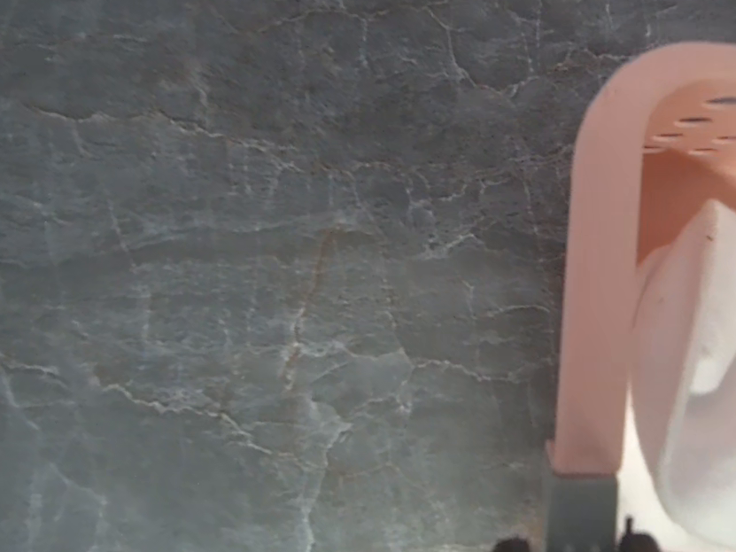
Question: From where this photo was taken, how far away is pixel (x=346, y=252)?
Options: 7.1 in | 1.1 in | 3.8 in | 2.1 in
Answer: 7.1 in

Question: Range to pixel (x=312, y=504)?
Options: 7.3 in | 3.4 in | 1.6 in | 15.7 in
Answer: 7.3 in

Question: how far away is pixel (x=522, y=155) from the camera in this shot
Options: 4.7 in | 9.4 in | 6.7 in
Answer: 6.7 in

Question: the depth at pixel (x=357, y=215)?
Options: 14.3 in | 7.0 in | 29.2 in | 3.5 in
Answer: 7.0 in

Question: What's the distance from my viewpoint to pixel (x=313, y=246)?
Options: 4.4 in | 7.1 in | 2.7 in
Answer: 7.1 in

